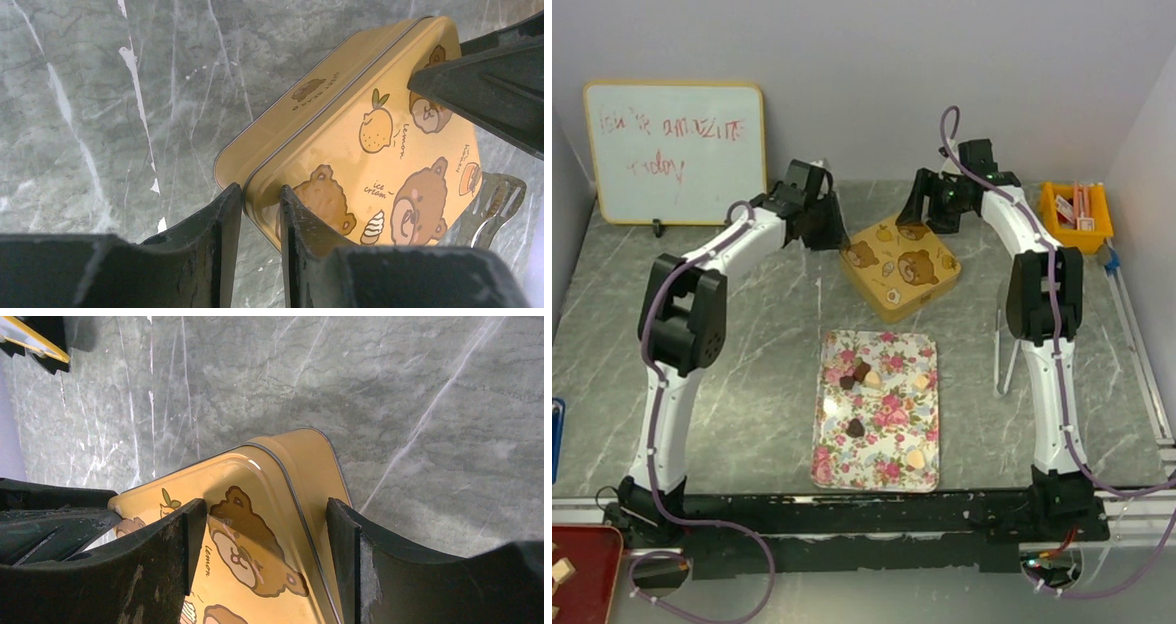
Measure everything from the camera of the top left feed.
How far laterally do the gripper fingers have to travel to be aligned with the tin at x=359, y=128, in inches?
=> right 2 inches
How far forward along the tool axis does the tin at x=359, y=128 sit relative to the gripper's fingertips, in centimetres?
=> 4 centimetres
